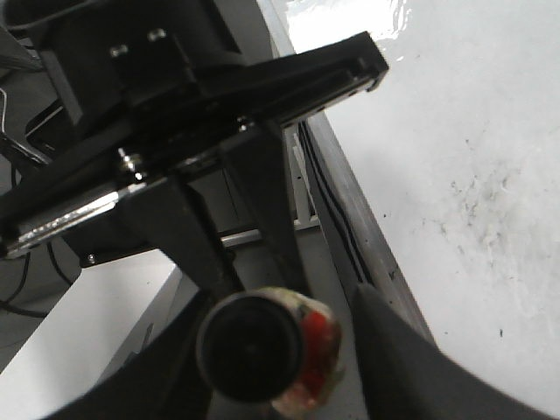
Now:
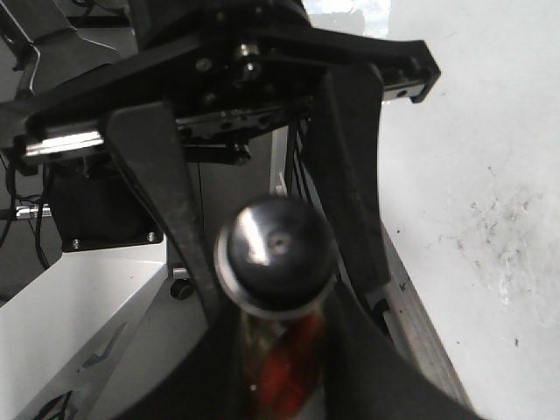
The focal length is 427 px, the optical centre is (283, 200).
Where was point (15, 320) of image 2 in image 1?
[53, 338]
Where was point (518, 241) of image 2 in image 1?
[498, 223]
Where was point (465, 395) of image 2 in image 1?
hidden
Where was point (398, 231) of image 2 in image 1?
[384, 215]
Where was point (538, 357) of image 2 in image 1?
[522, 348]
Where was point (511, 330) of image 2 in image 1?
[495, 320]
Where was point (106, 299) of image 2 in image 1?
[129, 306]
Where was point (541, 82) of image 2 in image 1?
[515, 35]
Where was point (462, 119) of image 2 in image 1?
[438, 85]
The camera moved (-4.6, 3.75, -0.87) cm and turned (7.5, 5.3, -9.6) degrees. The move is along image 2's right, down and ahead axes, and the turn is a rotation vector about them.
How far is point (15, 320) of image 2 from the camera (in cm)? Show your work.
Match in image 1: (53, 338)
Lens distortion: small
Without the rotation = (53, 338) rotated by (-7.5, -5.3, 9.6) degrees = (-41, 364)
Disparity in x = -41 - 15 = -56 px
Pixels from centre = -41 - 283 = -324 px
Depth = (focal length × move right - pixels from centre × move ahead) / disparity = (427 × (-4.6) - (-324) × (-0.87)) / (-56) = (-1964.2 - 281.88) / (-56) = -2246.08 / (-56) = 40.1 cm
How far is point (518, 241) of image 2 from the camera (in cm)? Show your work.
Match in image 1: (498, 223)
Lens distortion: small
Without the rotation = (498, 223) rotated by (-7.5, -5.3, 9.6) degrees = (443, 309)
Disparity in x = 443 - 518 = -75 px
Pixels from centre = 443 - 283 = 160 px
Depth = (focal length × move right - pixels from centre × move ahead) / disparity = (427 × (-4.6) - 160 × (-0.87)) / (-75) = (-1964.2 - (-139.2)) / (-75) = -1825 / (-75) = 24.3 cm
